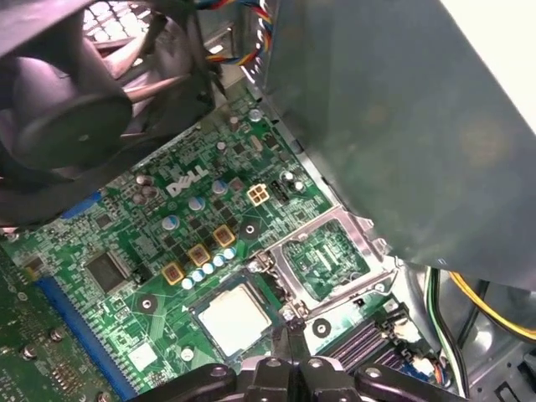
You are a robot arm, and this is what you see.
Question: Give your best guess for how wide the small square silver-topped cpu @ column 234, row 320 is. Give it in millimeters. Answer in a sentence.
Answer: The width of the small square silver-topped cpu @ column 234, row 320 is 33 mm.

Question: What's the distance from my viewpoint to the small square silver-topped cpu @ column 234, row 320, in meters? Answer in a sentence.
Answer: In this image, the depth of the small square silver-topped cpu @ column 234, row 320 is roughly 0.194 m.

